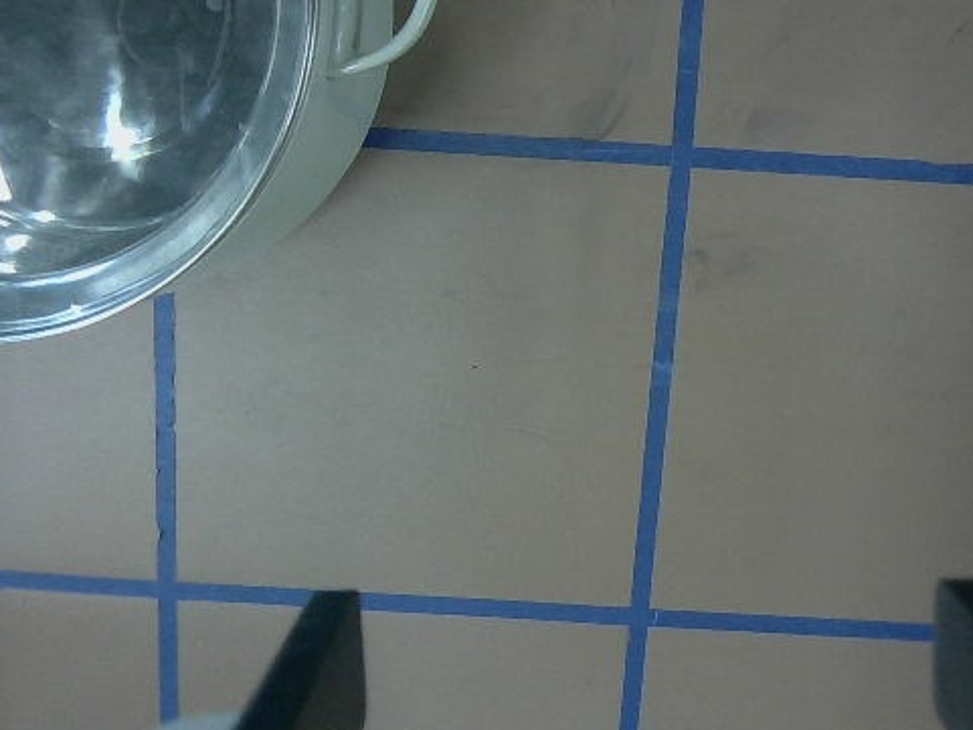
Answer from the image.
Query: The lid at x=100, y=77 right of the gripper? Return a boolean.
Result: false
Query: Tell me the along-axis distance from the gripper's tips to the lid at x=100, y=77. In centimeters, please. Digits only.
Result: 24.3
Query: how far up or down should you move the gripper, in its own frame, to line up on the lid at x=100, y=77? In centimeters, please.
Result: up: 11.2
